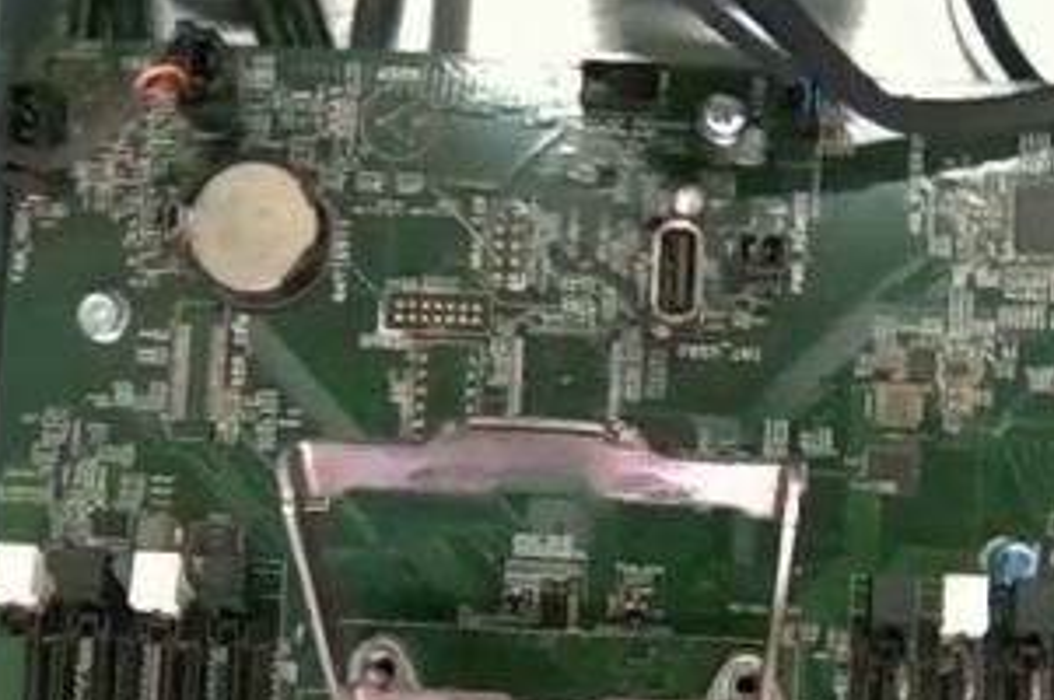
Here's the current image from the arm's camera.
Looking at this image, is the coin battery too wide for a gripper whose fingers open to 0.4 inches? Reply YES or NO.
YES
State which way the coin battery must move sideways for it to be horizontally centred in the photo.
right
